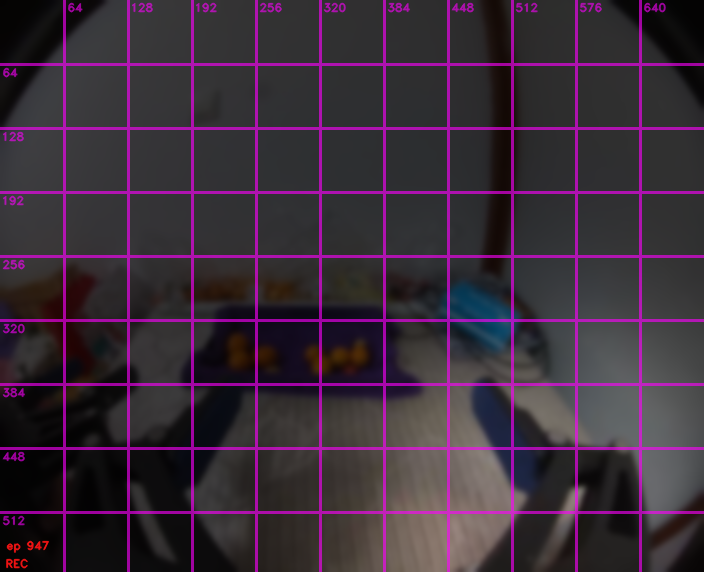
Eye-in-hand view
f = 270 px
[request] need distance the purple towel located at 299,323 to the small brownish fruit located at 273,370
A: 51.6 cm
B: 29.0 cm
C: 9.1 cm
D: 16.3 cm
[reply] D
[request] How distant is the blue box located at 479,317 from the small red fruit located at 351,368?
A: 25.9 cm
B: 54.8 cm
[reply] A
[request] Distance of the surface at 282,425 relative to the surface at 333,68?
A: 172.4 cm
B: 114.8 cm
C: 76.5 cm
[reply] C
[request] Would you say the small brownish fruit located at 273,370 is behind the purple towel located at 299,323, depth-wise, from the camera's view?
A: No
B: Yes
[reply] A
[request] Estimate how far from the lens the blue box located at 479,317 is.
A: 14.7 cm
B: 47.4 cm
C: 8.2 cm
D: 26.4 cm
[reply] B
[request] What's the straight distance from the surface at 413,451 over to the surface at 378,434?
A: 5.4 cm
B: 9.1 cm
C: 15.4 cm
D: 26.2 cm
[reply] A
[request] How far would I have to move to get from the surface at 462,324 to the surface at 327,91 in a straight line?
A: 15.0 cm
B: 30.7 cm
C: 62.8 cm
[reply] C
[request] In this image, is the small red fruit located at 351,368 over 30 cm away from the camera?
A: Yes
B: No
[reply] A
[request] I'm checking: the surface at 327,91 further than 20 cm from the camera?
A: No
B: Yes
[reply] B
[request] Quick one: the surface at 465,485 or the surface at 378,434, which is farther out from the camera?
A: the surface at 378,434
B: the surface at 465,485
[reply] A
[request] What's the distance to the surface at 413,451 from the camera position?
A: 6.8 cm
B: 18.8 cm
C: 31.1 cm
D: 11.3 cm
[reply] C
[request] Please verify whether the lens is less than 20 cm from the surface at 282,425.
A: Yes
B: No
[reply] B
